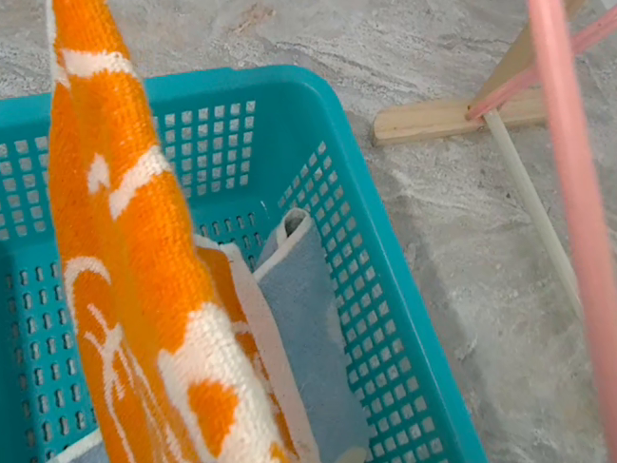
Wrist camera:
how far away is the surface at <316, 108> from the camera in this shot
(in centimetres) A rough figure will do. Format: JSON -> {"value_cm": 42}
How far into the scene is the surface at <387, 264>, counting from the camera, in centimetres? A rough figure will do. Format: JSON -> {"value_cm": 38}
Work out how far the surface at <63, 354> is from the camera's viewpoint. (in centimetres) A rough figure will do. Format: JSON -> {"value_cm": 42}
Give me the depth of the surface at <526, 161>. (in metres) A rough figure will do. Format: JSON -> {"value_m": 0.57}
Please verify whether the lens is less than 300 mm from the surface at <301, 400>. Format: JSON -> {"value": false}
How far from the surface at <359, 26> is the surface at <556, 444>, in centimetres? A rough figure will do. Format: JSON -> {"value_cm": 37}
